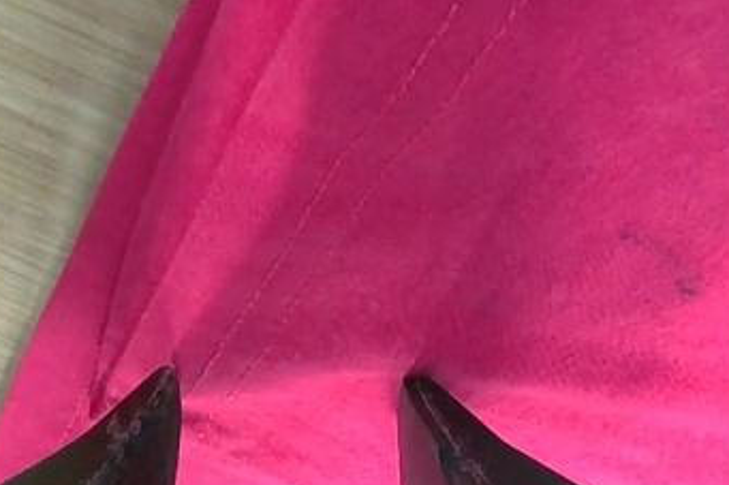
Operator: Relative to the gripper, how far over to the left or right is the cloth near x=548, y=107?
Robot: Right by 3.4 cm
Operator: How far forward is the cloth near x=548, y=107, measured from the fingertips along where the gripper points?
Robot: 0.7 cm
